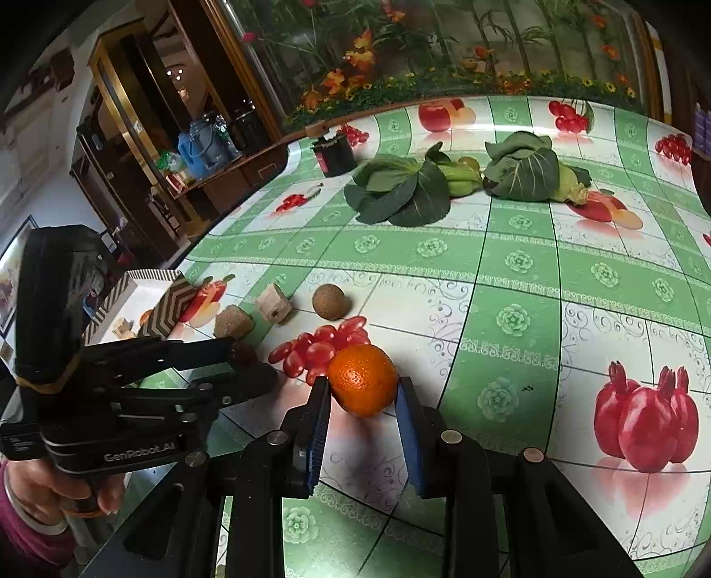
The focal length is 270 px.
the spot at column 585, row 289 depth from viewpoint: 0.131m
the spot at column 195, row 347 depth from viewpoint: 0.165m
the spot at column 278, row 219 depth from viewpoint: 0.343m
